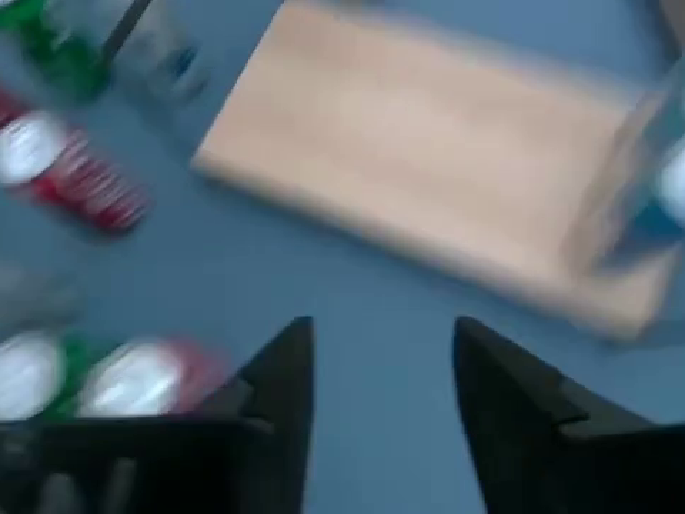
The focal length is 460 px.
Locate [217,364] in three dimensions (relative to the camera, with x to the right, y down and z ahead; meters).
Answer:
(-0.109, 0.095, 0.405)

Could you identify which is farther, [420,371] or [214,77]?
[214,77]

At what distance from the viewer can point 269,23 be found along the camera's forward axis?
1.648 ft

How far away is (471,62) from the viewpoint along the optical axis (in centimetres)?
42.7

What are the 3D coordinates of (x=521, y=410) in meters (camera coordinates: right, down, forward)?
(0.029, 0.025, 0.074)

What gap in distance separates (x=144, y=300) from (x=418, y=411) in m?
0.265

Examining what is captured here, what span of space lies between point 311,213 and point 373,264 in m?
0.077

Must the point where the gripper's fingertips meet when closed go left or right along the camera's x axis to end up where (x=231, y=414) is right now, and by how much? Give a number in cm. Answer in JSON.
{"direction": "left", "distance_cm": 2.5}

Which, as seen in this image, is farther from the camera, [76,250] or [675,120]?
[76,250]

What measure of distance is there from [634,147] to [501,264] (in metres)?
0.124

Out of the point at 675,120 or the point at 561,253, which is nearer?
the point at 675,120

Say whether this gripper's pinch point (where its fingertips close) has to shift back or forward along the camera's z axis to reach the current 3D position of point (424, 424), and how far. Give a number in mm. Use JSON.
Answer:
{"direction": "forward", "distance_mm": 262}

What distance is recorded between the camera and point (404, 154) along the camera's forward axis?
0.406 meters

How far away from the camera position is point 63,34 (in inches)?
16.75

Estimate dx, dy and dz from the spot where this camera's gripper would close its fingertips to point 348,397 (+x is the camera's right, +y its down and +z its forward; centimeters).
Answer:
(-0.5, 9.8, 27.4)

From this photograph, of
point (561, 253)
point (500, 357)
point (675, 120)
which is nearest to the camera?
point (500, 357)

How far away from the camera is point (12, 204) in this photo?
472mm

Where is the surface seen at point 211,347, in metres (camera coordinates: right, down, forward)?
(-0.116, 0.081, 0.410)

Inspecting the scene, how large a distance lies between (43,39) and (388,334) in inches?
16.03

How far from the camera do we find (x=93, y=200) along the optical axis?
38.4 cm

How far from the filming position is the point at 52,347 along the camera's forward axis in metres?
0.305

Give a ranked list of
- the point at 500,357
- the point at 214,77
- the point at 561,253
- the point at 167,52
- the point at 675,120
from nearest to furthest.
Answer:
the point at 500,357, the point at 675,120, the point at 561,253, the point at 167,52, the point at 214,77

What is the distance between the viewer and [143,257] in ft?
1.448

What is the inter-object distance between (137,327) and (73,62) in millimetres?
266

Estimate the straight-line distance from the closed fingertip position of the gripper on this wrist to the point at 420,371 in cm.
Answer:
29.0

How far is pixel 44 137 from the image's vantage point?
34.9cm

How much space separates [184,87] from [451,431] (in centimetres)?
40.9
